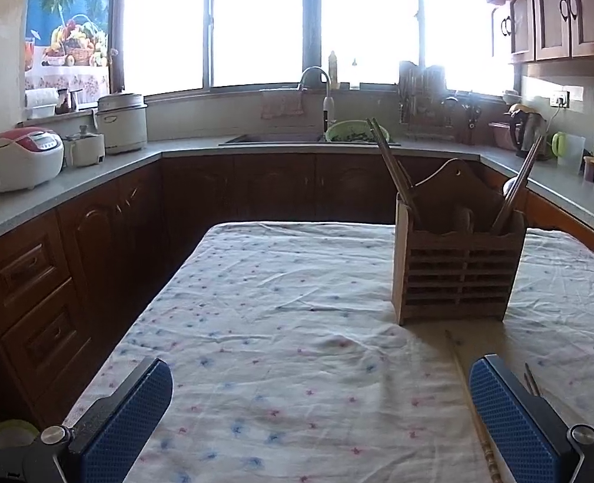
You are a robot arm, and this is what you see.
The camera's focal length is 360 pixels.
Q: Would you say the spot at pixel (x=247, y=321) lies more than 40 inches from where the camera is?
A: no
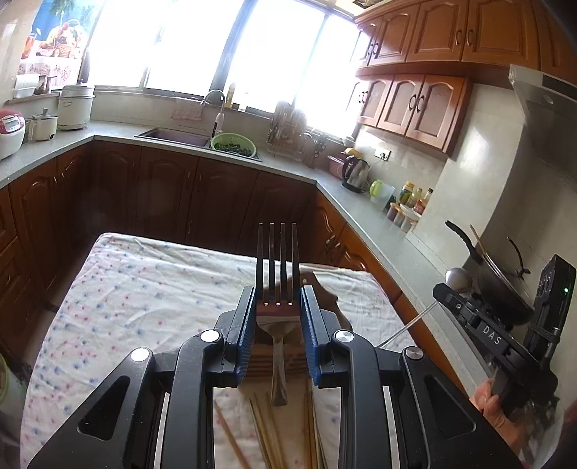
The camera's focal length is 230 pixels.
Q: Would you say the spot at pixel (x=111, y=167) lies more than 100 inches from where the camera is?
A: no
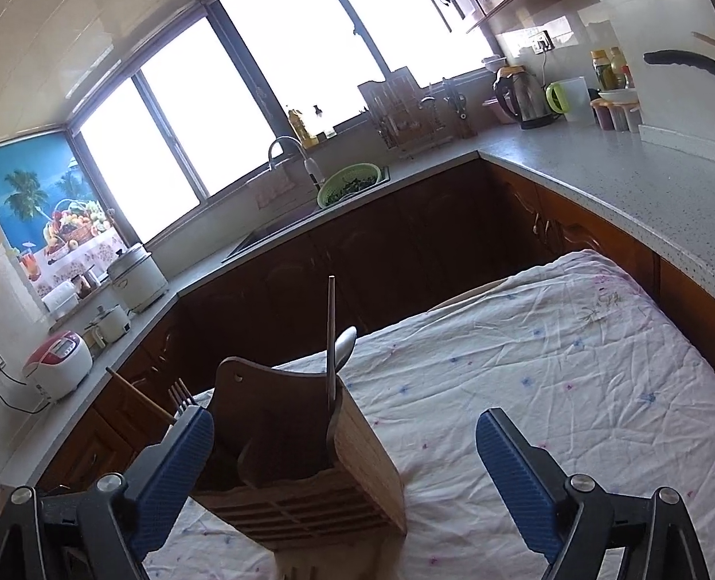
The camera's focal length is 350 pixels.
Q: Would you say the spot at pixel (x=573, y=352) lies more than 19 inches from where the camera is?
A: no
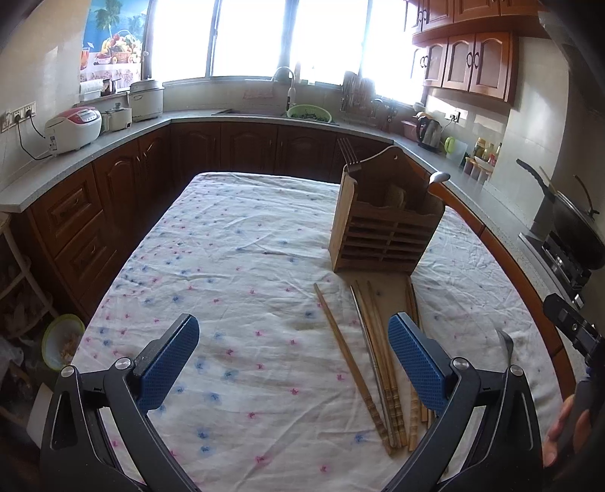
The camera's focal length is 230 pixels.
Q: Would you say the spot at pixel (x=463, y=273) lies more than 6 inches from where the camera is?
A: yes
